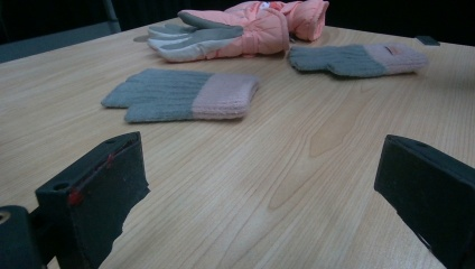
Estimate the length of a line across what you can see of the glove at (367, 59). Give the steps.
Actual size ≈ 16.4 cm
Edges: (290, 62), (427, 58)
Apparent size = √((427 - 290)² + (62 - 58)²) = 137 px
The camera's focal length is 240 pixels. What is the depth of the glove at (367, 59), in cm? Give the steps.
Distance from the camera = focal length · actual size / apparent size = 240 · 16.4 / 137 = 28.7 cm
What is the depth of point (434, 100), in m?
0.248
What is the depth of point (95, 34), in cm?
147.4
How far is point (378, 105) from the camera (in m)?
0.243
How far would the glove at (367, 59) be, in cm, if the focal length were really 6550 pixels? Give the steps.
Distance from the camera = focal length · actual size / apparent size = 6550 · 16.4 / 137 = 784.1 cm
